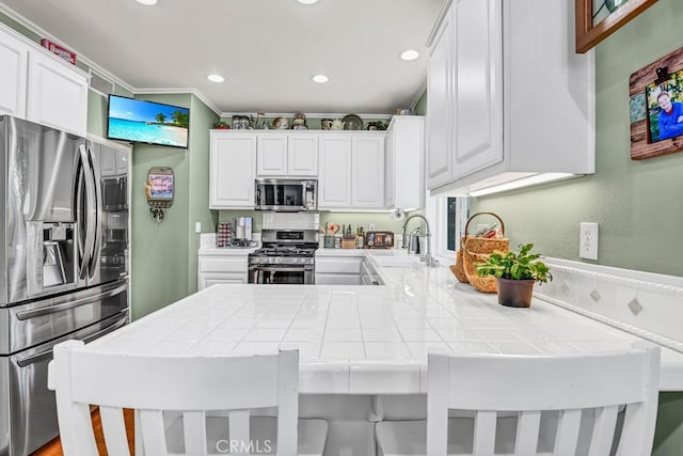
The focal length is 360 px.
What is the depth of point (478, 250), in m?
1.628
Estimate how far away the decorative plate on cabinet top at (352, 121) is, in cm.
436.7
